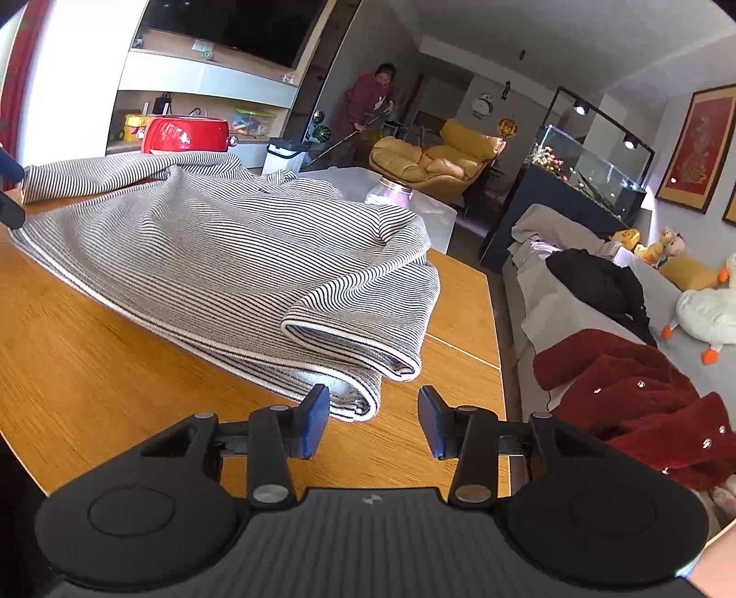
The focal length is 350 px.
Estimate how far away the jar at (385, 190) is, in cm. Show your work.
Real span: about 10.6 cm
Edge pixels: (371, 189), (412, 194)
Span in the image = sqrt((412 - 371)^2 + (194 - 189)^2) = 41 px
Depth = focal length * real span / span in the image = 350 * 10.6 / 41 = 90.5 cm
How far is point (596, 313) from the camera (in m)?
1.043
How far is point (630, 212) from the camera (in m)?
2.052
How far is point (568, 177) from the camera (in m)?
2.168
